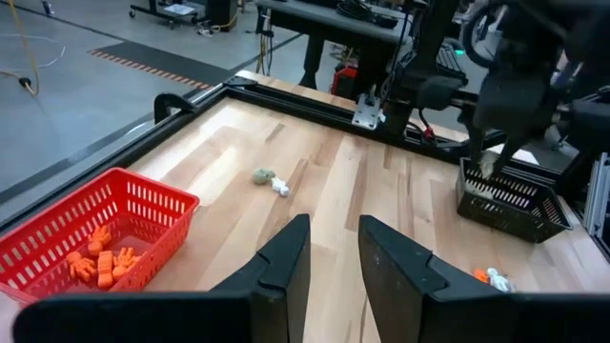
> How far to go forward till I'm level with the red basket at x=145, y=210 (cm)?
22.3 centimetres
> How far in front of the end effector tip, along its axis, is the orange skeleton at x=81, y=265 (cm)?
14.7 centimetres
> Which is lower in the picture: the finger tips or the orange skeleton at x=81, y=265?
the orange skeleton at x=81, y=265
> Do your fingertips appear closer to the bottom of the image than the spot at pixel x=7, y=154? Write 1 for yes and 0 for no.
1
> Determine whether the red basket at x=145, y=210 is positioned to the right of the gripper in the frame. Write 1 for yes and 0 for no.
0
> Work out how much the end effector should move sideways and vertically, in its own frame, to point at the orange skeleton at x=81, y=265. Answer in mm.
left 227 millimetres, then down 126 millimetres
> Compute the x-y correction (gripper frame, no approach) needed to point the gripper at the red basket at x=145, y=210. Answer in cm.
left 19.9 centimetres, then down 10.5 centimetres
